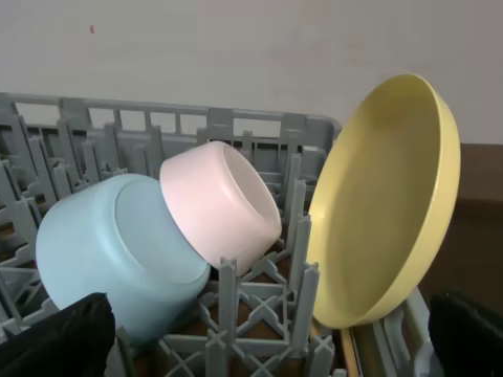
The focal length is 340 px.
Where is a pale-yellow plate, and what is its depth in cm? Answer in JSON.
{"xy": [386, 190], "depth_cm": 26.3}
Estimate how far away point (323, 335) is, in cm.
25.6
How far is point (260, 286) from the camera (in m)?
0.297
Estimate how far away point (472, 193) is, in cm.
49.8
